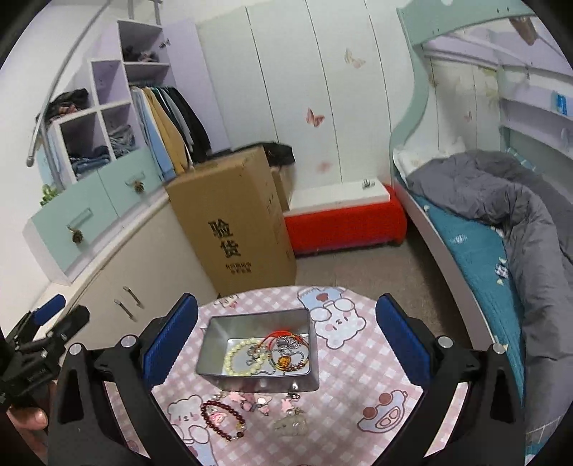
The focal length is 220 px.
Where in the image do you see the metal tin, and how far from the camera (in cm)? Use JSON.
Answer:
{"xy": [258, 351], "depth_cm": 29.1}

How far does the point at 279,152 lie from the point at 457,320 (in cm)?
135.6

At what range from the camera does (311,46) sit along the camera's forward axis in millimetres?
1019

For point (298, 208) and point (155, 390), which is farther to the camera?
point (298, 208)

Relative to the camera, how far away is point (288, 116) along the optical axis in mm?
1317

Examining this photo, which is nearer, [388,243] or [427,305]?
[427,305]

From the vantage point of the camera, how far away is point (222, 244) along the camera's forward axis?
105.7 centimetres

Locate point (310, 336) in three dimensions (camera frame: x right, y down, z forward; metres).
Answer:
(0.028, 0.118, 0.235)

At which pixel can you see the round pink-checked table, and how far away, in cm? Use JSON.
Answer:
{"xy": [358, 366], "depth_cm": 24.1}

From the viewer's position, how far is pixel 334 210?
1.293 metres

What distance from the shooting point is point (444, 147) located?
4.016 ft

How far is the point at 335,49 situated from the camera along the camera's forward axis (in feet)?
3.314

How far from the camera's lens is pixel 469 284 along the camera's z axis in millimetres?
558

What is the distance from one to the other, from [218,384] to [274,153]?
1.175m

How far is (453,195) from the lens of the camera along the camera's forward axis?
85.6 cm

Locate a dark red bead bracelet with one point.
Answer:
[224,418]

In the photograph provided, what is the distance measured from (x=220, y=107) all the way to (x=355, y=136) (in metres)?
0.945

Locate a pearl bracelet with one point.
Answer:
(240,358)

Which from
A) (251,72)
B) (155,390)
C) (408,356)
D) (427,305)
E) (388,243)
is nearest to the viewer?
(408,356)

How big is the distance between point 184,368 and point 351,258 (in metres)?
1.286

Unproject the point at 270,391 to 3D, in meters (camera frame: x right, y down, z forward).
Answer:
(-0.020, 0.204, 0.232)
